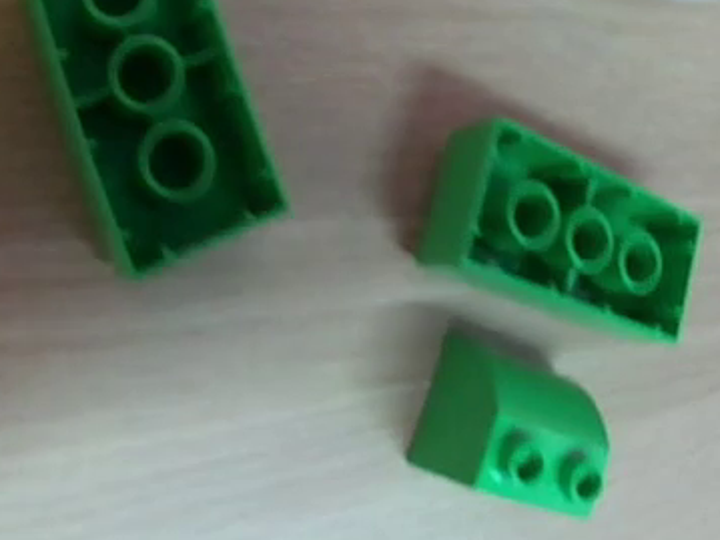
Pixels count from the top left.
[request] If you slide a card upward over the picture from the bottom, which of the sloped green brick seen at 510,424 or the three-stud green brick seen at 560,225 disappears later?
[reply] the three-stud green brick
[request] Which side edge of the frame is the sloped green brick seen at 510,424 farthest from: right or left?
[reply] left
